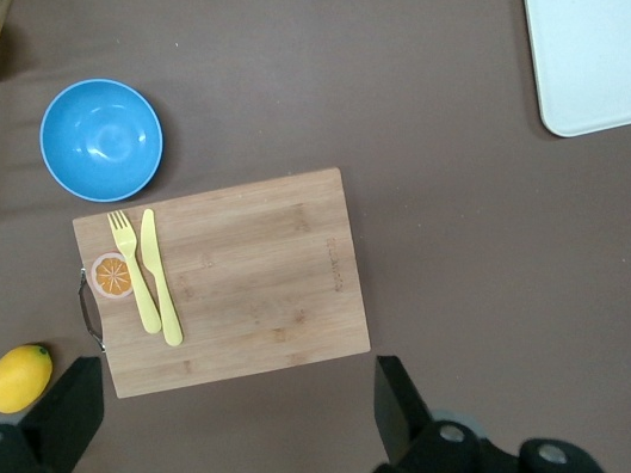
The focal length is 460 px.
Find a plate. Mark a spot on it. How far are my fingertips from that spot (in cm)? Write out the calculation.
Where the fingertips would meet: pixel (239, 366), depth ≈ 16.4 cm
Plate: pixel (101, 143), depth ≈ 54.2 cm
Ahead = object depth − fingertip depth = 54.2 − 16.4 = 37.8 cm
Right of the fingertips ≈ -18.5 cm
Down from the fingertips ≈ -11.8 cm
Straight-line distance = √(ahead² + right² + down²) = √(37.8² + (-18.5)² + (-11.8)²) = 43.7 cm
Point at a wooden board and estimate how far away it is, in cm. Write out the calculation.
Position in the image: (258, 255)
Opposite edges: (98, 307), (355, 259)
Apparent size = √((355 − 98)² + (307 − 259)²) = 261 px
Real size ≈ 32.0 cm
Distance from the camera = focal length × real size / apparent size = 460 × 32.0 / 261 = 56.4 cm
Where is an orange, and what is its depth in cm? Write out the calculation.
Position in the image: (110, 275)
Opposite edges: (103, 255), (115, 297)
Apparent size = √((115 − 103)² + (297 − 255)²) = 44 px
Real size ≈ 5.4 cm
Distance from the camera = focal length × real size / apparent size = 460 × 5.4 / 44 = 56.5 cm
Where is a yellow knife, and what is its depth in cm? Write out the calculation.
Position in the image: (149, 243)
Opposite edges: (143, 215), (174, 345)
Apparent size = √((174 − 143)² + (345 − 215)²) = 134 px
Real size ≈ 16.5 cm
Distance from the camera = focal length × real size / apparent size = 460 × 16.5 / 134 = 56.6 cm
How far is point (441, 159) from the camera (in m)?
0.56
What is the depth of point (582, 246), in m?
0.58
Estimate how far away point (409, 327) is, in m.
0.59
